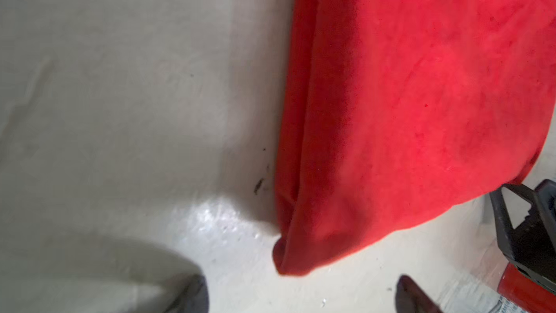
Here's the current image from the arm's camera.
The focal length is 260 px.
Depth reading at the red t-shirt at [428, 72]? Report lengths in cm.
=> 10.8 cm
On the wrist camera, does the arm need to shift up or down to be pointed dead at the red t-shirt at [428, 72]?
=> Up
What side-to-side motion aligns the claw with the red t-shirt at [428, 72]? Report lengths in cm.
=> 5.3 cm to the right
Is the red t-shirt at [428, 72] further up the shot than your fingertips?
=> Yes
